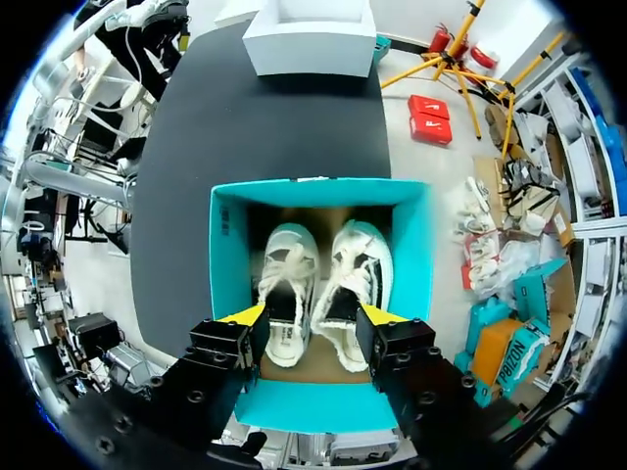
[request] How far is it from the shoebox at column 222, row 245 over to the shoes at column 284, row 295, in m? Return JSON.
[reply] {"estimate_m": 0.120}
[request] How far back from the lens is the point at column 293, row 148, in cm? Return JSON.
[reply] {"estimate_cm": 40.5}
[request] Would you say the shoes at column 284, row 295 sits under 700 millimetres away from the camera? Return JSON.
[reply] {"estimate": true}
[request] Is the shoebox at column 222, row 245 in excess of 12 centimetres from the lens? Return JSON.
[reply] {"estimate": true}
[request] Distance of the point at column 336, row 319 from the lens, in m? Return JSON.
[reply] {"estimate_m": 0.278}
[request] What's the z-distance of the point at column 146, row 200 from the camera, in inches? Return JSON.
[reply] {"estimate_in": 16.6}
